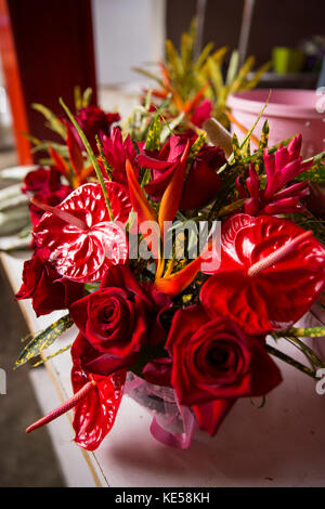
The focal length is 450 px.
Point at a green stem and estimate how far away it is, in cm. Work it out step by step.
Position in the image: (90, 156)
Edges: (61, 98), (113, 220)
Size in pixels = √((113 - 61)² + (220 - 98)²) = 133 px
Physical size ≈ 14.5 cm
Distance = focal length · physical size / size in pixels = 450 · 14.5 / 133 = 49.1 cm
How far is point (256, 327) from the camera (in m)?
0.408
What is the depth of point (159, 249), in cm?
46.5
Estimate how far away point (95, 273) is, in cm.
46.1
